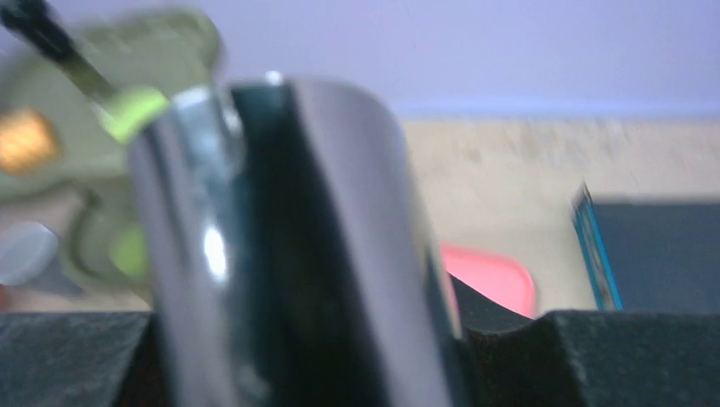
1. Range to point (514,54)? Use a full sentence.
The camera sees point (514,54) at a depth of 49 cm.
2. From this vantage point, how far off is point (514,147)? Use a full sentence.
The scene depth at point (514,147) is 51 cm.
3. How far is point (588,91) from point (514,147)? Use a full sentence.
Point (588,91) and point (514,147) sit about 14 cm from each other.
